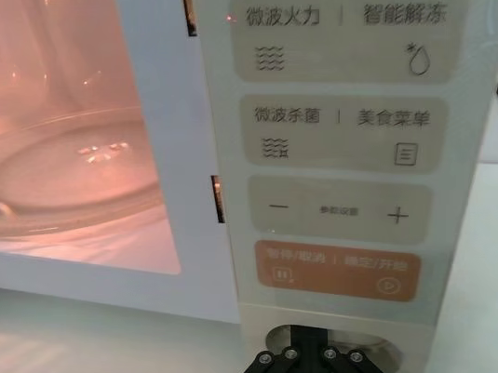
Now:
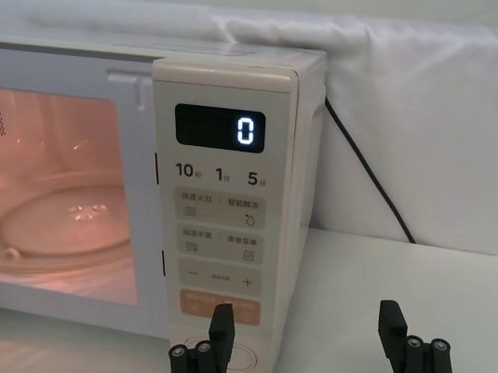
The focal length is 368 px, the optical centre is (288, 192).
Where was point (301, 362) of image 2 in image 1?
[445, 346]
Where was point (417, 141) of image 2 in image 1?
out of view
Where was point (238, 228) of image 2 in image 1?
[387, 86]
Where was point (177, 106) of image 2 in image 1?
out of view
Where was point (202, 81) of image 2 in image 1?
out of view
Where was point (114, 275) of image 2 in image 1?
[142, 231]
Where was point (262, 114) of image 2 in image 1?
out of view
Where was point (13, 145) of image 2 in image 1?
[7, 81]
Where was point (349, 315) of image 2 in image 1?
[494, 268]
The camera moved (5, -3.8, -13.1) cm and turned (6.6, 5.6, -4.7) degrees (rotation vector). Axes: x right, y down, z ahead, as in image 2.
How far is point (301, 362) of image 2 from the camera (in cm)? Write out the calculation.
Same point in image 1: (445, 346)
Lens distortion: small
Corrected for the turn = (445, 346) rotated by (-6.6, -5.6, 4.7) degrees = (397, 403)
Shift in x = 397 - 301 = 96 px
Pixels from centre = 397 - 288 = 109 px
Depth = (focal length * move right - pixels from centre * move ahead) / shift = (368 * 5 - 109 * (-13.1)) / 96 = (1840 - (-1427.9)) / 96 = 3267.9 / 96 = 34.0 cm
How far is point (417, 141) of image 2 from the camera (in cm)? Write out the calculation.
Same point in image 1: out of view, so can't triangulate
Depth ≈ 48.2 cm
